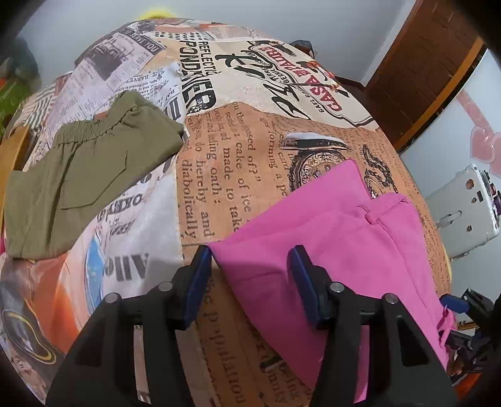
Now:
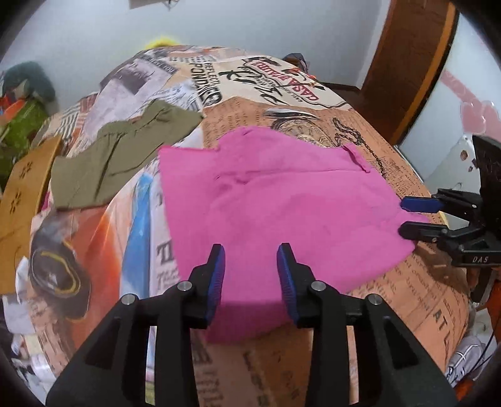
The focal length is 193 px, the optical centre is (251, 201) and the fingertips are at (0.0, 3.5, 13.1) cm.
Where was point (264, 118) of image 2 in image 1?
[281, 151]
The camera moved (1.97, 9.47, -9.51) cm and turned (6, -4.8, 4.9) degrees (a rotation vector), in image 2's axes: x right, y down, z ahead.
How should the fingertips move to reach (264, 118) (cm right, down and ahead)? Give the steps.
In image 1: (281, 151)
Lens distortion: too large to triangulate
Depth by eye ≈ 27.8 cm
Right of the camera ≈ 2.0 cm
Down from the camera ≈ -12.8 cm
Offset = (right, down, depth) - fingertips = (2.0, -12.8, 27.8) - (0.0, 3.5, 13.1) = (2.0, -16.3, 14.7) cm
Between the fingers? no
